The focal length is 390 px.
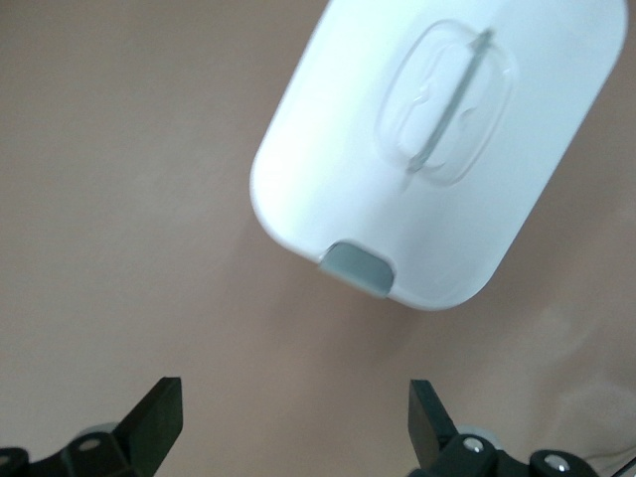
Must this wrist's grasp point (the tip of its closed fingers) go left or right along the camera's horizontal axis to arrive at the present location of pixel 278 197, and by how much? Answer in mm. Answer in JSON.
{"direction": "left", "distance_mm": 25}

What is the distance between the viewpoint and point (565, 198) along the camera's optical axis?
1.659ft

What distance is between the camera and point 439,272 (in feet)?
1.16

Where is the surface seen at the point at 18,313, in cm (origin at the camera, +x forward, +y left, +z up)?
(44.9, 35.6, -8.3)

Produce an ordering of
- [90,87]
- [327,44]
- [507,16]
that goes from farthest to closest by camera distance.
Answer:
[90,87]
[507,16]
[327,44]

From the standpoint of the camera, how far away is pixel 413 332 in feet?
1.68

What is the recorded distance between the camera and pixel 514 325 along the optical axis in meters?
0.53

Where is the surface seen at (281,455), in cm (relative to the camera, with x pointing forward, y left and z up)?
(52.4, 5.4, -29.1)

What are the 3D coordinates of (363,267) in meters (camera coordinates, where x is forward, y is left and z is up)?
(0.332, -0.036, -0.022)

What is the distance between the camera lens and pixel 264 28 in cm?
42.0

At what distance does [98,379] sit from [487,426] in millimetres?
534

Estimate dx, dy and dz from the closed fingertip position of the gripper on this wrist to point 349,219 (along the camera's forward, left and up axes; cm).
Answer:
(16.5, -3.4, 8.2)

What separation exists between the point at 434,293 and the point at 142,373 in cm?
37.0

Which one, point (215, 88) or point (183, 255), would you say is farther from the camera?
point (183, 255)

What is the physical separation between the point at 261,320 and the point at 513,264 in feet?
1.11

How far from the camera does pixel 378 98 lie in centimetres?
31.4

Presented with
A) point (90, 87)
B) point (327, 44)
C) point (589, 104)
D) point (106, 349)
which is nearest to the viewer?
point (327, 44)

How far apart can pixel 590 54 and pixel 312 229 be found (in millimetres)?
287

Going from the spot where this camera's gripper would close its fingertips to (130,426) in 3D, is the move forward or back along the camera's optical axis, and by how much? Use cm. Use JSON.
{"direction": "back", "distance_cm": 4.9}

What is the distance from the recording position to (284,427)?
20.33 inches

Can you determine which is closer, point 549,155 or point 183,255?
point 549,155

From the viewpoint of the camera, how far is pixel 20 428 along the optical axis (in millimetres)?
475

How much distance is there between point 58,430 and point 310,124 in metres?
0.49

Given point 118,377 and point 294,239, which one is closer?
point 294,239

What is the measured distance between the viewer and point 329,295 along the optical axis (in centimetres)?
49.0

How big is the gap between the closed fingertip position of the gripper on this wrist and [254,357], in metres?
0.35

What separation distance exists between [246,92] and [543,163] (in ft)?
1.03
